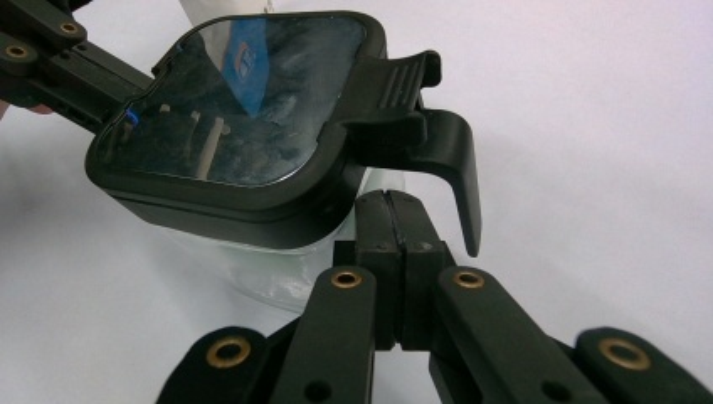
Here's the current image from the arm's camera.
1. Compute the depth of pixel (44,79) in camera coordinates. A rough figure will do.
about 12 centimetres
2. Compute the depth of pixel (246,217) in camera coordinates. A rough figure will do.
about 8 centimetres
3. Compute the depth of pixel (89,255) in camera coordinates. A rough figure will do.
about 19 centimetres
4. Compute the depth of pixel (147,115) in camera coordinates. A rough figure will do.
about 11 centimetres
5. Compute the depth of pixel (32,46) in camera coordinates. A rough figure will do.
about 12 centimetres
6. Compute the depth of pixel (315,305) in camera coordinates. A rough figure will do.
about 6 centimetres
